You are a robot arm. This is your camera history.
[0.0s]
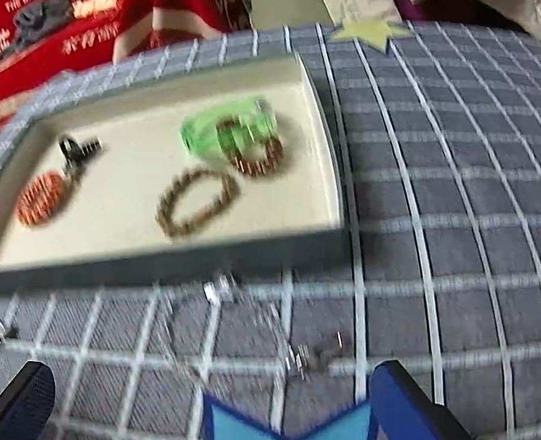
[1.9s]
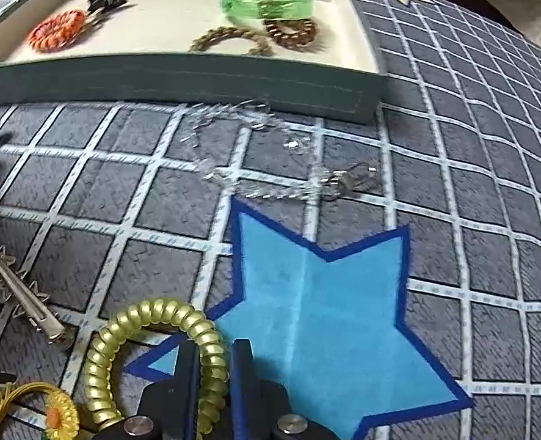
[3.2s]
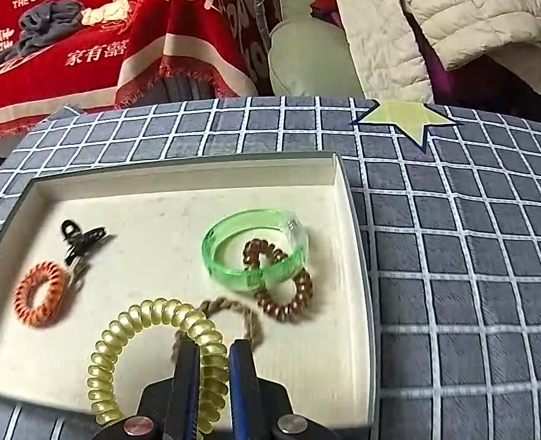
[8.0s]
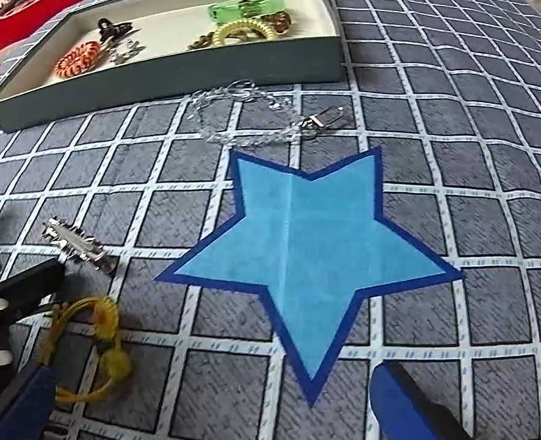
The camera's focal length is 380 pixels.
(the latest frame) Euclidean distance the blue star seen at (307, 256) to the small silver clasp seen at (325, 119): 100 mm
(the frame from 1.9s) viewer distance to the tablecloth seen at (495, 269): 169 mm
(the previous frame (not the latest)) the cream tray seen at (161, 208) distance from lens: 314 mm
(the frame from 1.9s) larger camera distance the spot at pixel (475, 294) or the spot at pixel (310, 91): the spot at pixel (310, 91)
